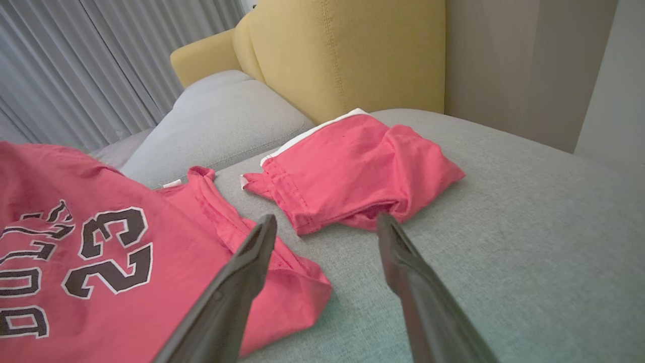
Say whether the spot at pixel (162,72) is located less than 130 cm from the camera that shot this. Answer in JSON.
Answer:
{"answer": false}
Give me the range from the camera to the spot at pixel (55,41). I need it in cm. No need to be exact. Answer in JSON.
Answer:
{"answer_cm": 241}
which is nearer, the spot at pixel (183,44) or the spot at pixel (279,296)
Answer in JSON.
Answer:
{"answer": "spot at pixel (279,296)"}
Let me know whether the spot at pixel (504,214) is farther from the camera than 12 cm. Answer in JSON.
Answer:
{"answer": true}
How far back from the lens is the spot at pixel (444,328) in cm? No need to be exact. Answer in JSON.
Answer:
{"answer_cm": 6}
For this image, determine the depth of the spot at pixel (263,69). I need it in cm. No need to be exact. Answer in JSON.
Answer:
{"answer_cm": 135}
